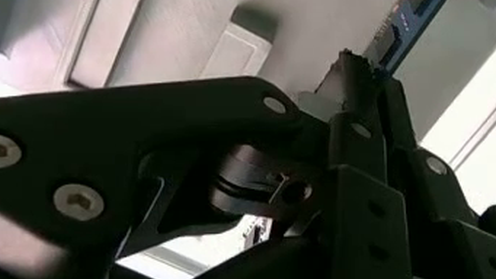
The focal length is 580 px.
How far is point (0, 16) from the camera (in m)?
0.202
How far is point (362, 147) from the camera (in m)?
0.117
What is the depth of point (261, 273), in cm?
8.1
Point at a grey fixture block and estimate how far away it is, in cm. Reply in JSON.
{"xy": [109, 6], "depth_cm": 19.9}
